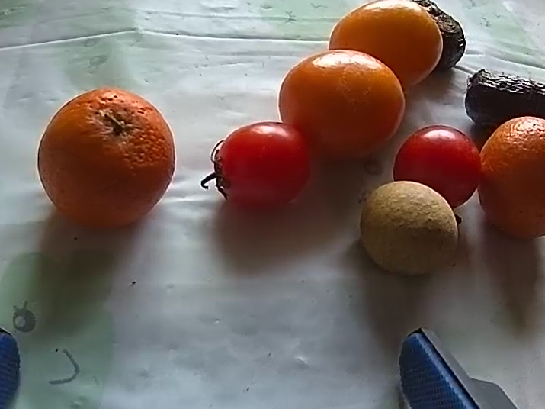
Operator: Which side of the lone orange at (107, 157) is the tan kiwi-like fruit at (410, 227) not on, right or left?
Robot: left
Operator: In a horizontally flipped copy of this photo, is the tan kiwi-like fruit at (410, 227) to the left or right of the lone orange at (107, 157)?
Robot: left
Operator: Reading the photo as a north-up map, which of the lone orange at (107, 157) or the tan kiwi-like fruit at (410, 227) would you reach first when walking in from its southern edge?
Robot: the tan kiwi-like fruit
